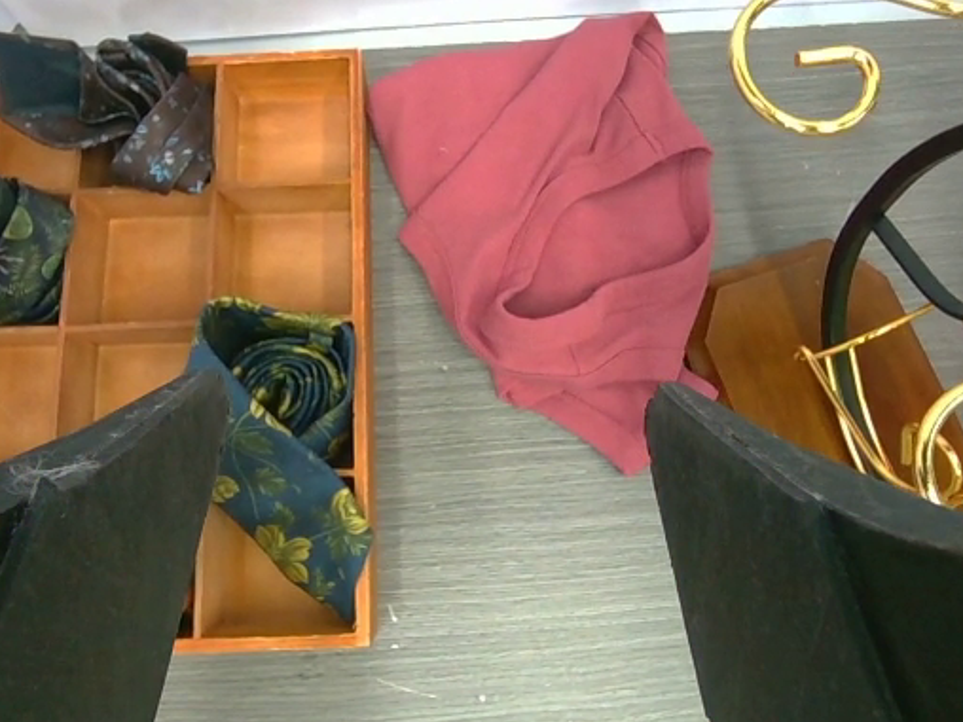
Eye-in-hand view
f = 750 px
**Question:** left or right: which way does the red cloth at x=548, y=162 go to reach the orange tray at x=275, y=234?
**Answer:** Left.

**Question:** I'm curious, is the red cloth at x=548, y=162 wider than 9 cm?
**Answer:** Yes.

